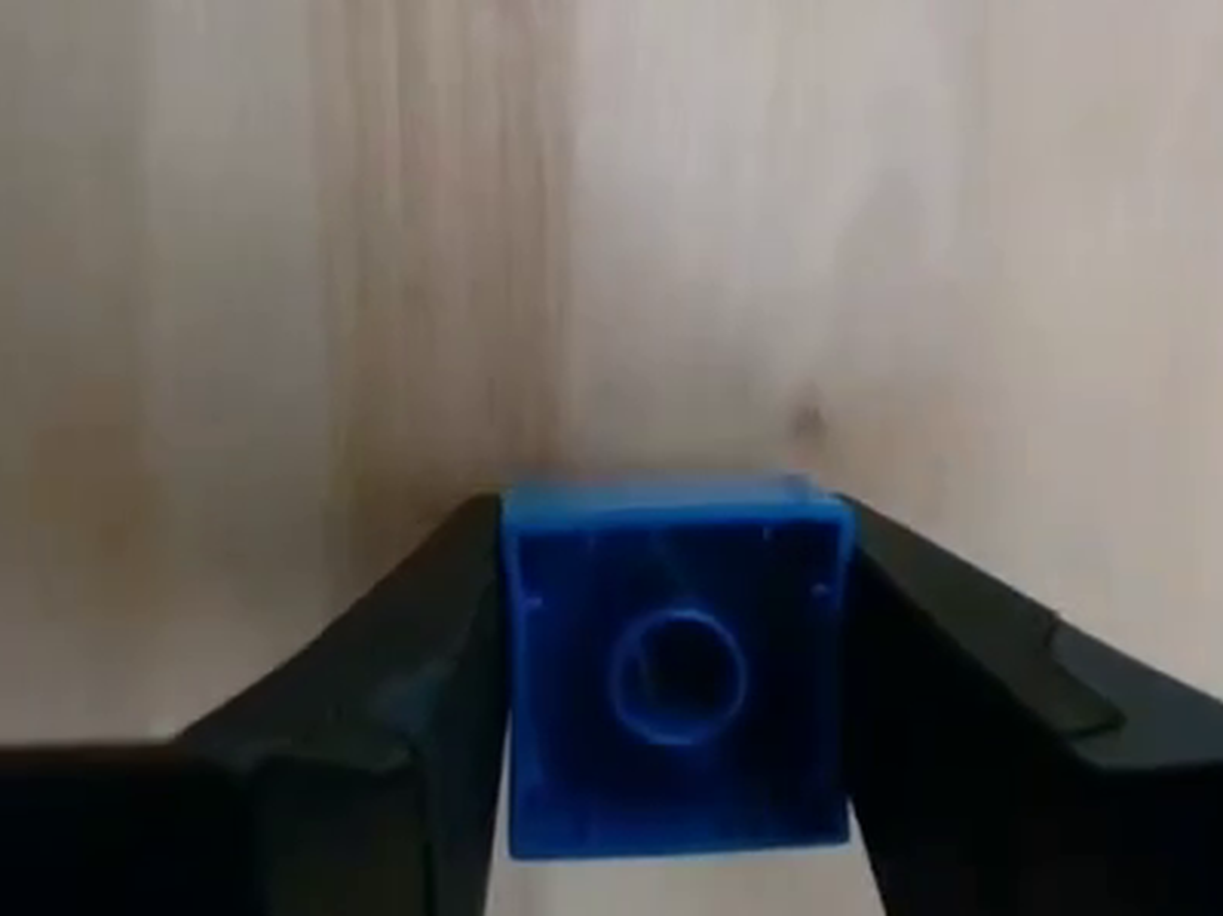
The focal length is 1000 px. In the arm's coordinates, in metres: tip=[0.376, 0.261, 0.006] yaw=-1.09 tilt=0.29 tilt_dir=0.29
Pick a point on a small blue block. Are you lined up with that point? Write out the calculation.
Small blue block: pixel (678, 663)
Spot straight below the gripper: (658, 560)
Offset right in the image ≈ -0.002 m
Offset up in the image ≈ -0.004 m
Image right, in the arm's axes = (cos(yaw), sin(yaw)) = (cos(-1.09), sin(-1.09)) = (0.462, -0.887)
Image up, in the arm's axes = (-sin(yaw), cos(yaw)) = (0.887, 0.462)
Move = offset right × image right + offset up × image up = -0.002 × (0.462, -0.887) + (-0.004) × (0.887, 0.462) = (-0.004, 0.000) m
Target = tip + move = (0.376, 0.261) + (-0.004, 0.000) = (0.372, 0.261) m
Length of the move = √((-0.004)² + 0.000²) = 0.004 m
Lined up (within 0.02 m)? 0.004 < 0.02, so yes
